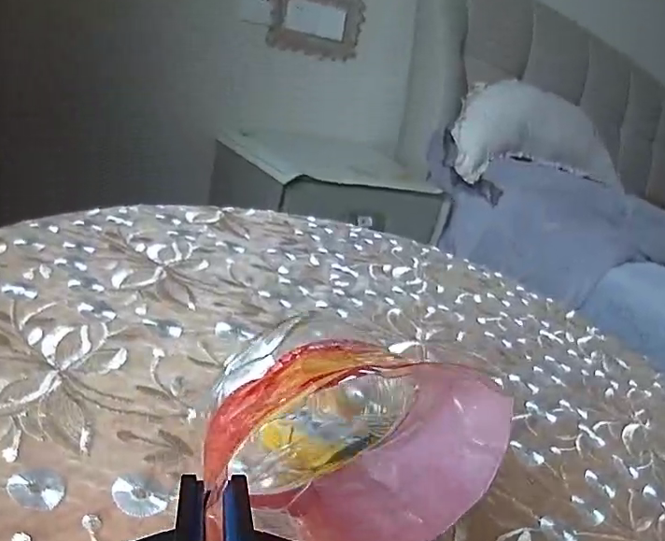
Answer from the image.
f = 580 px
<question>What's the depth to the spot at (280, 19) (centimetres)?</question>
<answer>136.0 centimetres</answer>
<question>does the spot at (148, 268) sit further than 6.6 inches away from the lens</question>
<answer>yes</answer>
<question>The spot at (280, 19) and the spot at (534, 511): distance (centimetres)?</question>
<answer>133.7 centimetres</answer>
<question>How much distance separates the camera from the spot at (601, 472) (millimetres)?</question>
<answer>337 millimetres</answer>
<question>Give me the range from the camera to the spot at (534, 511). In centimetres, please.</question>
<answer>28.5 centimetres</answer>
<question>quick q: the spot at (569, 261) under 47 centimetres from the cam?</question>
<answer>no</answer>
